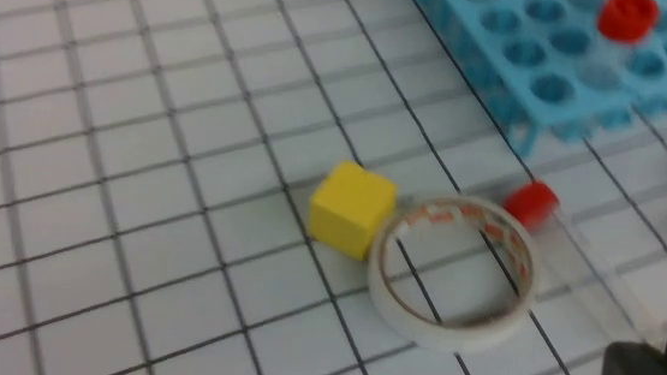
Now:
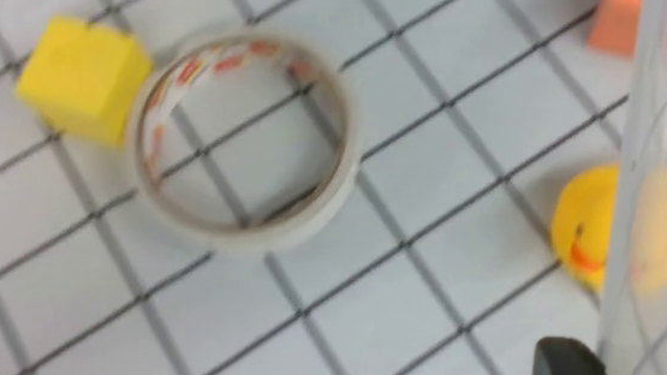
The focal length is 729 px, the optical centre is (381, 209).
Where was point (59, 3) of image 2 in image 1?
[326, 156]
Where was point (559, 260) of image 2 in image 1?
out of view
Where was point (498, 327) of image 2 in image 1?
out of view
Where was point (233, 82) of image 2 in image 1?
[443, 231]
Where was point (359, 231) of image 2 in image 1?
[528, 353]
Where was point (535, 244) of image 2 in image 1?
out of view
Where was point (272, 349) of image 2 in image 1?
out of view
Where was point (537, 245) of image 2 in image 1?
out of view
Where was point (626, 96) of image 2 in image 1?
out of view
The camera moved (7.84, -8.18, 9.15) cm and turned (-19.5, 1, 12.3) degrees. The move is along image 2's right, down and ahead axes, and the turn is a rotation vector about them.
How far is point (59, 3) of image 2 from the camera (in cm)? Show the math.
Match in image 1: (326, 156)
Lens distortion: small
Without the rotation = (326, 156) rotated by (19.5, -1, -12.3) degrees = (269, -92)
Parallax in x = 269 - 59 = 210 px
Pixels from centre = 269 - 381 = -112 px
Depth = (focal length * move right - pixels from centre * move ahead) / parallax = (729 * 7.84 - (-112) * 9.15) / 210 = (5715.36 - (-1024.8)) / 210 = 6740.16 / 210 = 32.1 cm
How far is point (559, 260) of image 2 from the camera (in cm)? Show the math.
Match in image 1: out of view, so can't triangulate
Depth ~ 28.8 cm
